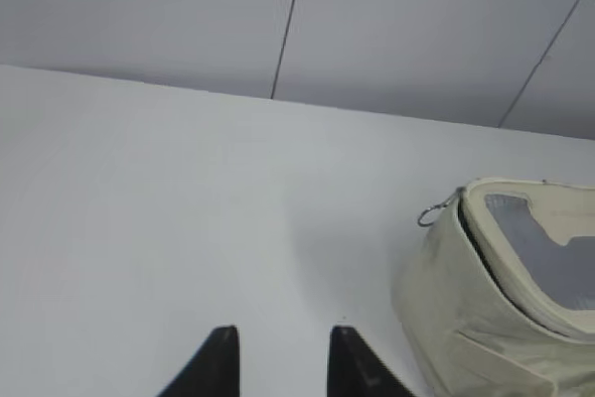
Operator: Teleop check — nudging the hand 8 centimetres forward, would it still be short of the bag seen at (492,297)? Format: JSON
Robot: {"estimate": true}
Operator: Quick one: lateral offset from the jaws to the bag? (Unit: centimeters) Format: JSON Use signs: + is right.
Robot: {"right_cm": 14}
